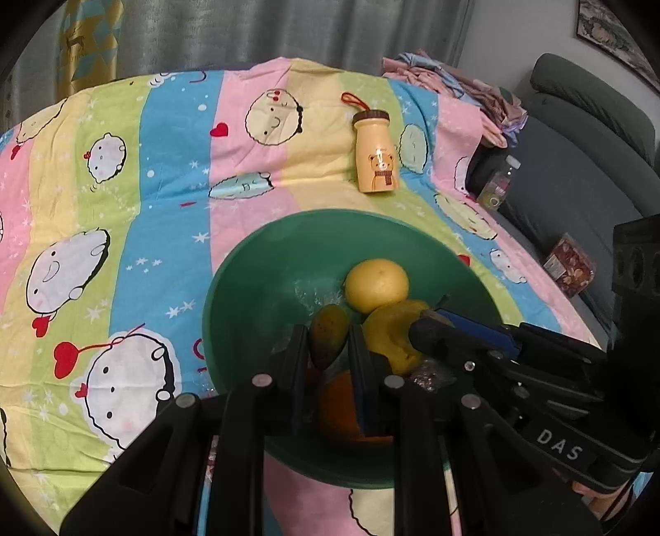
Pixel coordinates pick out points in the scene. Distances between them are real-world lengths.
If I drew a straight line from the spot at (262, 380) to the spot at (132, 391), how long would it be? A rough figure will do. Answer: 16 centimeters
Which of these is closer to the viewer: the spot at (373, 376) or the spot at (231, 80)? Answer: the spot at (373, 376)
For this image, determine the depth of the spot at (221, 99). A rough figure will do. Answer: 29 centimeters
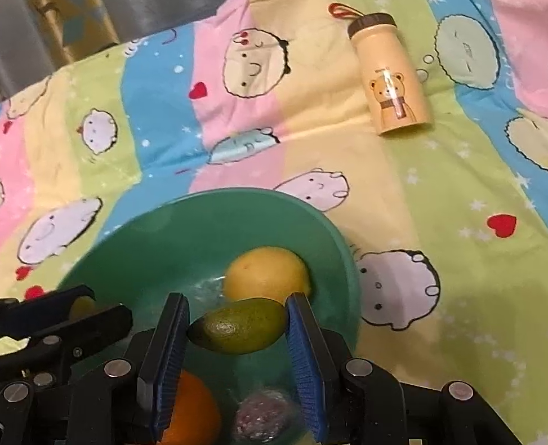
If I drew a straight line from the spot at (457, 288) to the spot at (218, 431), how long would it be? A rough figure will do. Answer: 18 centimeters
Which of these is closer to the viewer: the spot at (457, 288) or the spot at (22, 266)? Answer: the spot at (457, 288)
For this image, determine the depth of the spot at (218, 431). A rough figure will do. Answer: 17 centimeters
